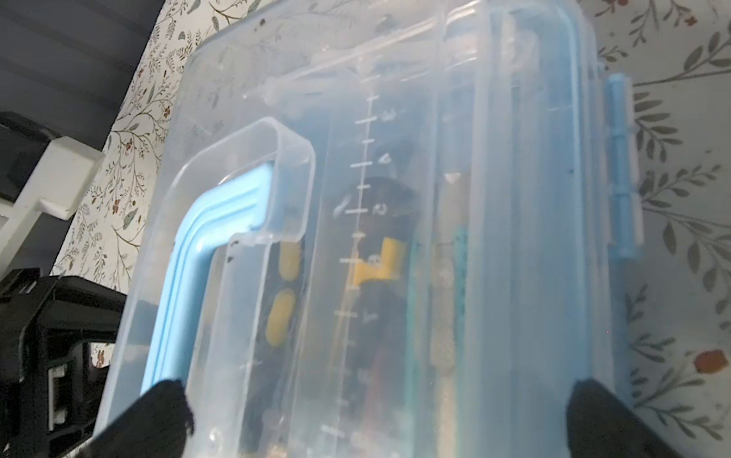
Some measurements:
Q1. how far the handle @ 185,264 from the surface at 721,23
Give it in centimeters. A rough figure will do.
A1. ~23 cm

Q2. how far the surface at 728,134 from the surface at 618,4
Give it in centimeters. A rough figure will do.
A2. ~7 cm

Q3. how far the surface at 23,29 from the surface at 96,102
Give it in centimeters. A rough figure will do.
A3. ~12 cm

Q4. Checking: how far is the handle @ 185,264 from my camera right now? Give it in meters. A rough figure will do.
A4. ~0.18 m

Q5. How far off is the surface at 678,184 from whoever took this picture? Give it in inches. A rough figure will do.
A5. ~6 in

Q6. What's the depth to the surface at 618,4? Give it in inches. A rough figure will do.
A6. ~7 in

